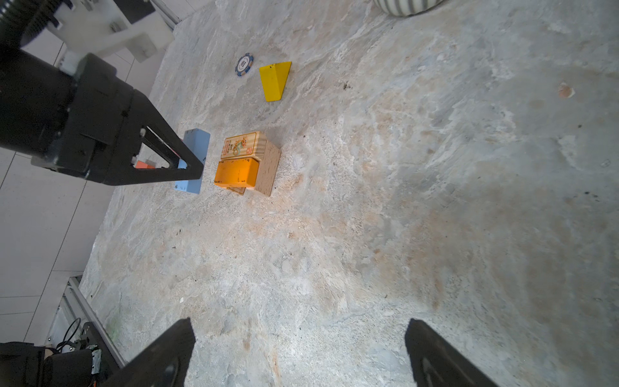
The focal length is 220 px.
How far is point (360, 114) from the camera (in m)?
0.23
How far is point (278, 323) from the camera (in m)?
0.23
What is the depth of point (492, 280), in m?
0.15
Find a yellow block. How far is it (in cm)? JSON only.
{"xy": [274, 73], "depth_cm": 29.4}
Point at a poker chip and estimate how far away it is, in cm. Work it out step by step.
Position in the image: (246, 61)
Endpoints: (238, 75), (249, 53)
Size in the image = sqrt((249 - 238)^2 + (75 - 53)^2) = 25 px
Actual size ≈ 4.1 cm
Depth = focal length * actual size / size in the image = 220 * 4.1 / 25 = 36.1 cm
